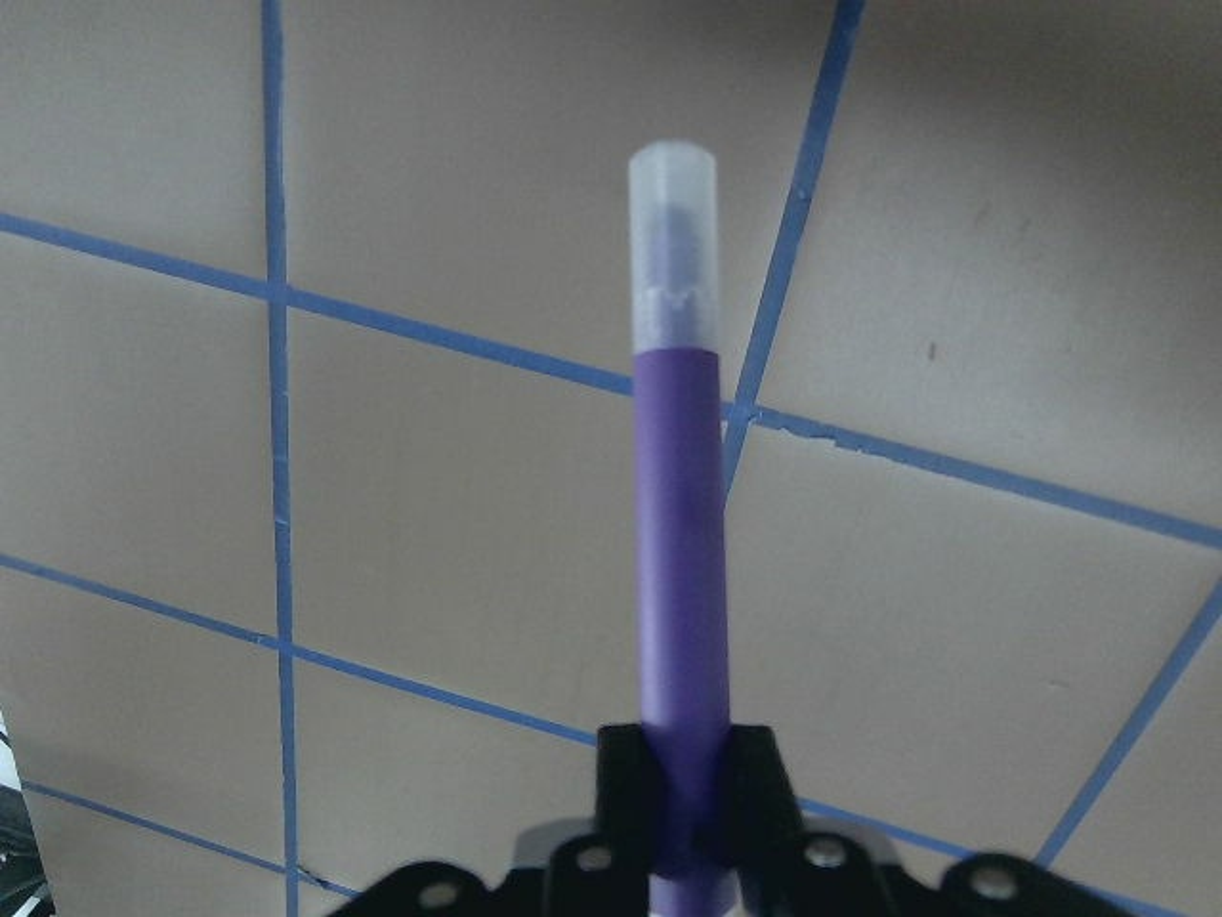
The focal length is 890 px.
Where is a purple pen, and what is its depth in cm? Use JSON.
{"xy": [673, 172], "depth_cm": 15.9}
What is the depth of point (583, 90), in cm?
36.9
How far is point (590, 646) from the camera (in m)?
0.514
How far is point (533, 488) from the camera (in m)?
0.470
